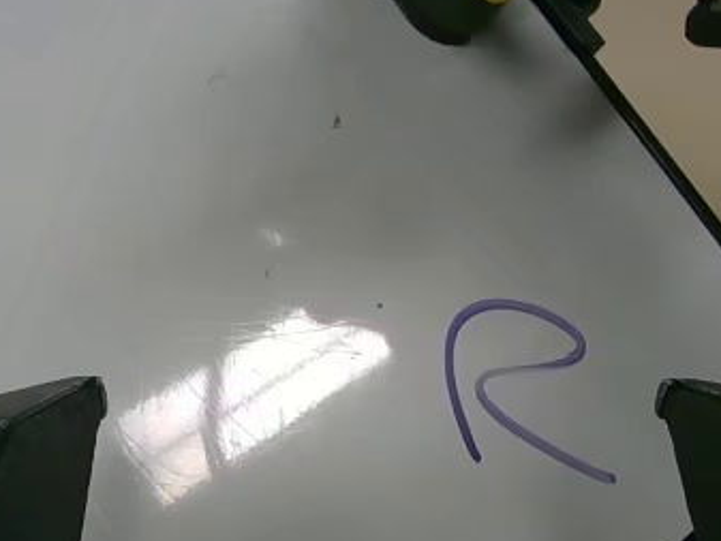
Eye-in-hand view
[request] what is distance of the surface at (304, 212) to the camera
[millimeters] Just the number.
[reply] 167
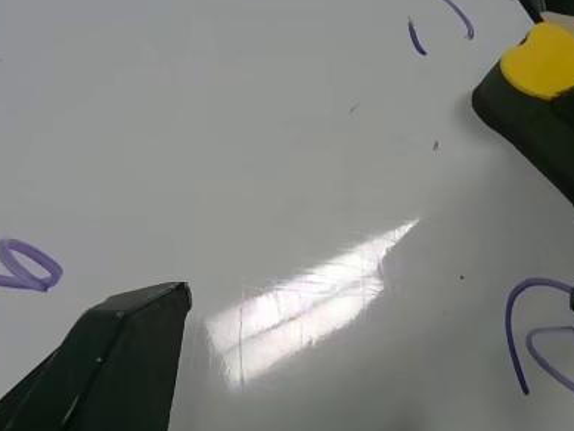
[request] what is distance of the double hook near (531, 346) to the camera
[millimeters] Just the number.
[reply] 152
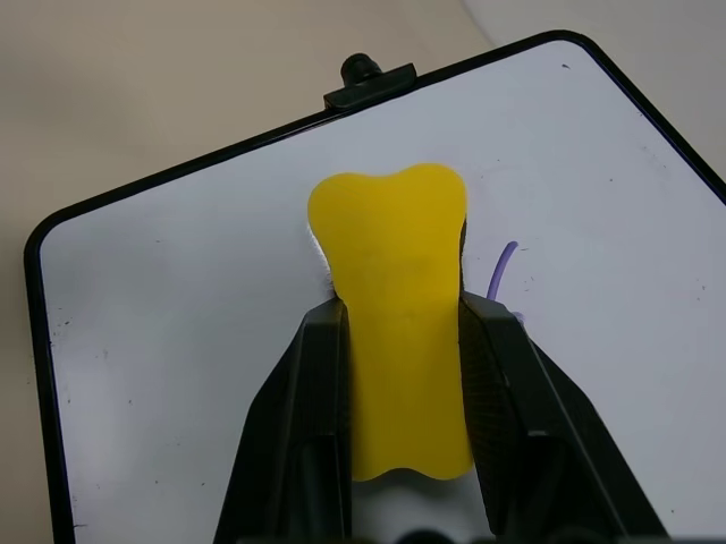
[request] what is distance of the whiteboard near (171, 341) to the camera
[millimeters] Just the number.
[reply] 117
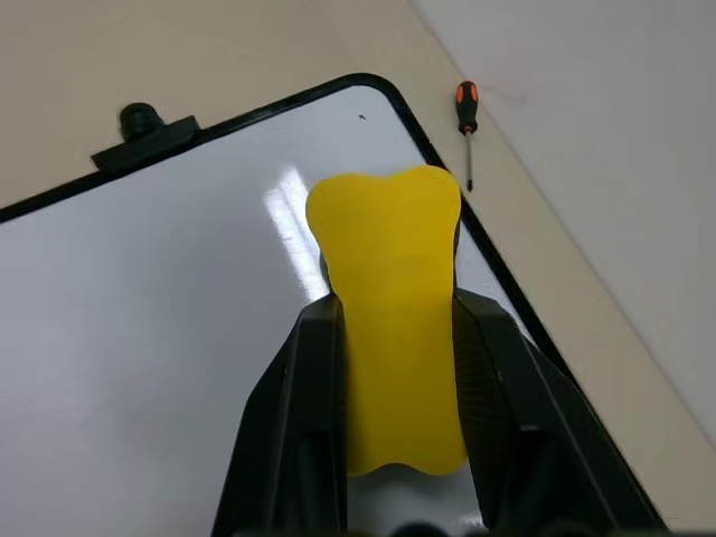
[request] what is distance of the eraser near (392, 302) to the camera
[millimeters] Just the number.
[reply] 93
